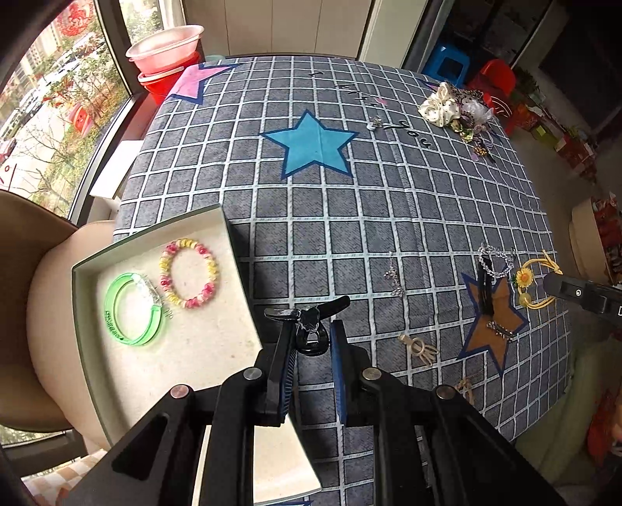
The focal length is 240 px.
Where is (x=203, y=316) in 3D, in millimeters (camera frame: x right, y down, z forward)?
(-107, 49, 211)

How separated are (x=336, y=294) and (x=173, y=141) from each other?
1.021ft

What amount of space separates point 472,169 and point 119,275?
534mm

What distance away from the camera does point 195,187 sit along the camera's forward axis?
0.254m

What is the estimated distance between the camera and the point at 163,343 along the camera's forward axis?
198 millimetres

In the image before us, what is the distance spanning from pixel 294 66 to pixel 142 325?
1.652 feet

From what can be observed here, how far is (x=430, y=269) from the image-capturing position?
255 millimetres

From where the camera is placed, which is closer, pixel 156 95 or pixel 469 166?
pixel 469 166

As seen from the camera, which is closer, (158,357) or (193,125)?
(158,357)

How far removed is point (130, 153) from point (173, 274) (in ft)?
2.897

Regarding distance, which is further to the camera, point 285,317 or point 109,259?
point 109,259

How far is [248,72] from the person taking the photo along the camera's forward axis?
334mm

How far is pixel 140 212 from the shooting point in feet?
0.773

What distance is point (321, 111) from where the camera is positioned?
0.311 metres

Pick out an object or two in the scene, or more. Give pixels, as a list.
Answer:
- pink-and-yellow beaded bracelet (189, 273)
- green bangle (131, 311)

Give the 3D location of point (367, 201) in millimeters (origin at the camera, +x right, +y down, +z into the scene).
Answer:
(63, -75, 270)

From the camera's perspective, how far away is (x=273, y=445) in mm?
184

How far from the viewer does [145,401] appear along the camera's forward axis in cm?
17.6
